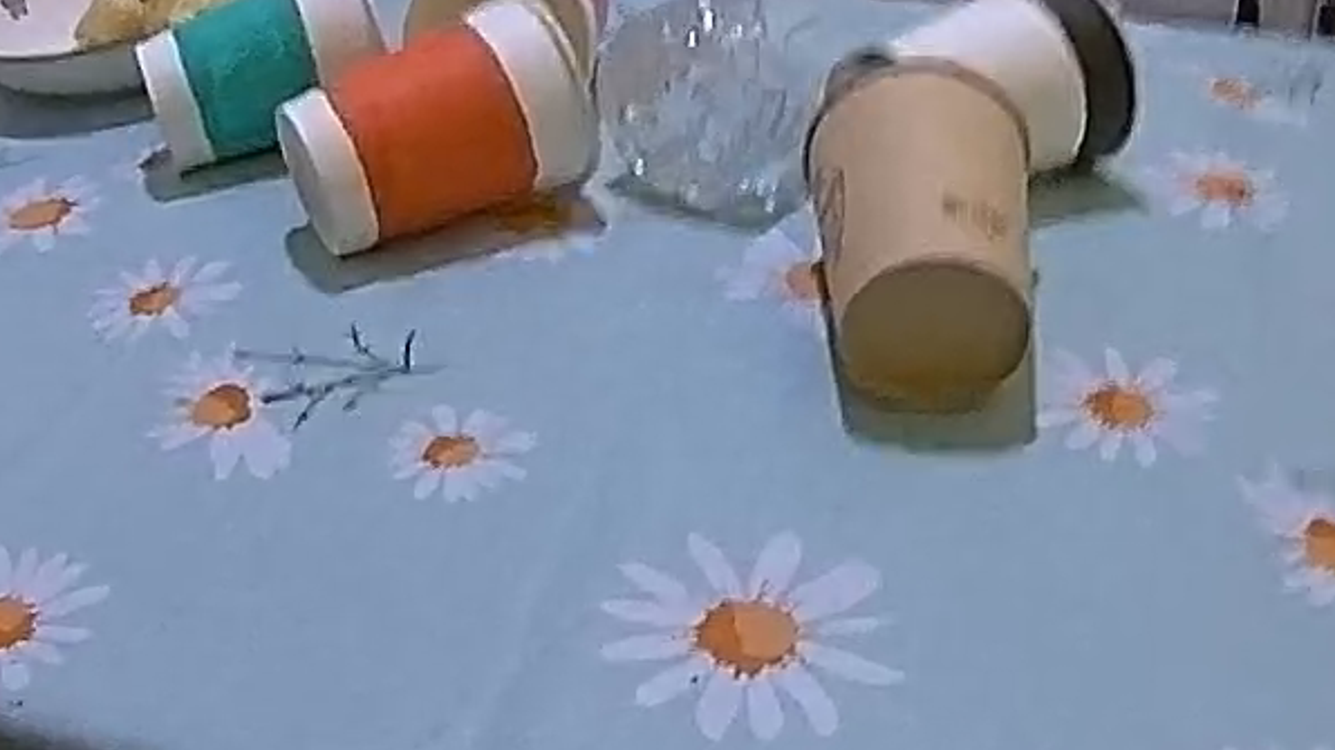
Is the beige paper cup at (919, 148) narrow enough for fingers limited to a 10 centimeters opening? -> yep
Camera stays still; the beige paper cup at (919, 148) moves. Right or left to be horizontally centred? -> left
